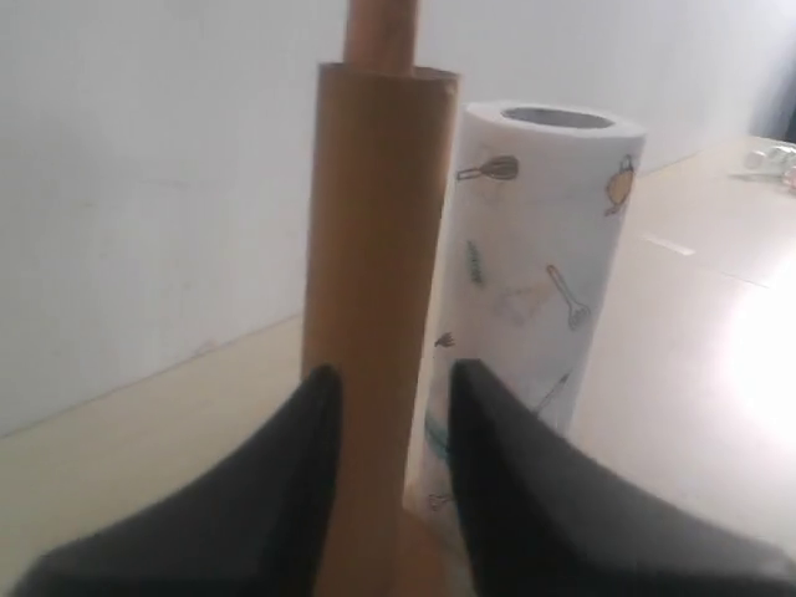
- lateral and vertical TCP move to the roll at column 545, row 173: 6.0 cm to the right, 2.1 cm up
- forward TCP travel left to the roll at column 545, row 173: 15.0 cm
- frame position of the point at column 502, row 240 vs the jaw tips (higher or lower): higher
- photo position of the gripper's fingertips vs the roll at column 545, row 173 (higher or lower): lower
